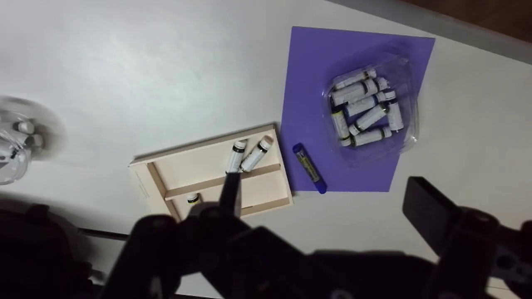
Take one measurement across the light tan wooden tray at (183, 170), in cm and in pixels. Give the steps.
Actual span ≈ 29.0 cm
Edges: (141, 198), (283, 164)
Span in the image = √((283 - 141)² + (198 - 164)²) = 146 px
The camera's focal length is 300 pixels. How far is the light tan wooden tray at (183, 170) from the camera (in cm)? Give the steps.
Depth = focal length · actual span / span in the image = 300 · 29.0 / 146 = 59.6 cm
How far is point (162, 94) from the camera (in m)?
0.540
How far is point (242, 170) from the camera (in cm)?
60.8
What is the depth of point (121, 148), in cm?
57.8
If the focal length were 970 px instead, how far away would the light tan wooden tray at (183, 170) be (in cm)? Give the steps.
Depth = focal length · actual span / span in the image = 970 · 29.0 / 146 = 192.7 cm
